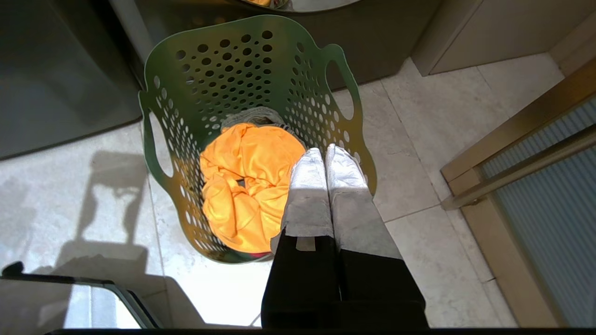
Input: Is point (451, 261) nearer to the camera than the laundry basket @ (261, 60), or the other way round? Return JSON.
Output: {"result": "laundry basket @ (261, 60)"}
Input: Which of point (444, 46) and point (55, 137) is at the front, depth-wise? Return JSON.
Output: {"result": "point (55, 137)"}
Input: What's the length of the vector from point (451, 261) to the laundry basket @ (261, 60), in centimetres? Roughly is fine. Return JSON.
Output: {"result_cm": 63}
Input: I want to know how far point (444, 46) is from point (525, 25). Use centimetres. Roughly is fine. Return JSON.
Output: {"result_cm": 24}
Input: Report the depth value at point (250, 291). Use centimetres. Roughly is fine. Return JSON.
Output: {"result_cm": 63}
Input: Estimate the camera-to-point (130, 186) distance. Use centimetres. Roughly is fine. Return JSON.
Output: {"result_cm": 69}
